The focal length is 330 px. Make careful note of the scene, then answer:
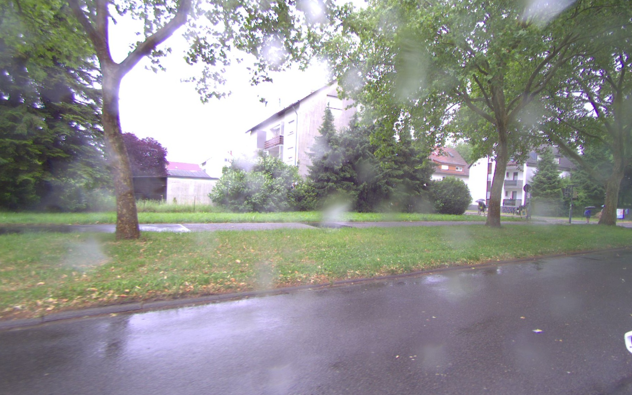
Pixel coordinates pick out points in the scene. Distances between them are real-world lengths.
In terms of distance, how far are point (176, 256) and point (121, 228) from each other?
229cm

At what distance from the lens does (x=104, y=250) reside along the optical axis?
22.2ft

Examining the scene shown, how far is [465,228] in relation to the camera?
14285 mm

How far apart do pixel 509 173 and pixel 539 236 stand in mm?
44911

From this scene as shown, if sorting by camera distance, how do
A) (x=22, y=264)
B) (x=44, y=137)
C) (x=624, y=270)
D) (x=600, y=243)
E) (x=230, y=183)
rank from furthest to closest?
(x=230, y=183)
(x=44, y=137)
(x=600, y=243)
(x=624, y=270)
(x=22, y=264)

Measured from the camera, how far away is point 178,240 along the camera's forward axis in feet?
26.3

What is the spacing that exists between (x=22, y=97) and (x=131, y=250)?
1808 centimetres

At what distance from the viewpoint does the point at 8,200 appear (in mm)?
17920

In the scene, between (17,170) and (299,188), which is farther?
(299,188)

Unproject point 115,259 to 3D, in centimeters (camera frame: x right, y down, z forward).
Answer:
(-370, 110, 616)

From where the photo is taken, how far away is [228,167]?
83.6 feet

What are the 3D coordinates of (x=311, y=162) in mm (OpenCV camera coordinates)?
(-439, -3468, 34639)

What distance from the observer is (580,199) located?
47.4 m

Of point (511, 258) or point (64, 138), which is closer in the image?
point (511, 258)

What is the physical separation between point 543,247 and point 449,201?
81.6 ft

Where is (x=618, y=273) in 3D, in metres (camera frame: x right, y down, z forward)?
(6.91, 1.66, 7.55)

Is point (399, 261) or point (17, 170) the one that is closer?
point (399, 261)

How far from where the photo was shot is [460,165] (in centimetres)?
7061

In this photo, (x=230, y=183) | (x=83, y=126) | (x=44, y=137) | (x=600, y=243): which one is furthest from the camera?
(x=230, y=183)

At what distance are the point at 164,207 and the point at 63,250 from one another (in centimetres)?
1620

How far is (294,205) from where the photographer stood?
28.1 m

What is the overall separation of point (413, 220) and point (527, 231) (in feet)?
17.3

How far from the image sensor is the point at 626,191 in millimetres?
53589
